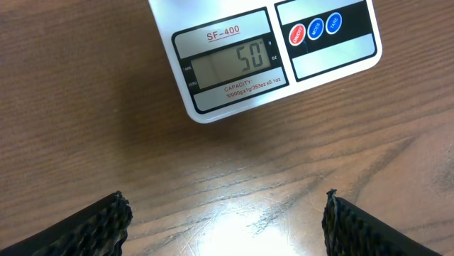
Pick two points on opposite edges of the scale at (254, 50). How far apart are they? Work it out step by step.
Actual size ≈ 15.0 cm
Edges: (169, 61), (377, 61)
Size in the image = 377 - 169 = 208 px
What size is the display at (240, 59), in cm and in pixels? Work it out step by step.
Actual size ≈ 5.1 cm
Edges: (195, 75), (266, 51)
Size in the image = sqrt((266 - 195)^2 + (75 - 51)^2) = 75 px
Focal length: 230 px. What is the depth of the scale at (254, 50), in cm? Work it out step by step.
Distance = focal length * actual size / size in the image = 230 * 15.0 / 208 = 16.6 cm
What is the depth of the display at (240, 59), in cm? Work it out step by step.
Distance = focal length * actual size / size in the image = 230 * 5.1 / 75 = 15.6 cm
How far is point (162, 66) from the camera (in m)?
0.17
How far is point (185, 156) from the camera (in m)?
0.17
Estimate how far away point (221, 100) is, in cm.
15.4
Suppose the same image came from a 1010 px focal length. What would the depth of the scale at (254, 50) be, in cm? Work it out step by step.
Distance = focal length * actual size / size in the image = 1010 * 15.0 / 208 = 72.8 cm
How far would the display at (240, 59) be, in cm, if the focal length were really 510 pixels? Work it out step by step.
Distance = focal length * actual size / size in the image = 510 * 5.1 / 75 = 34.7 cm
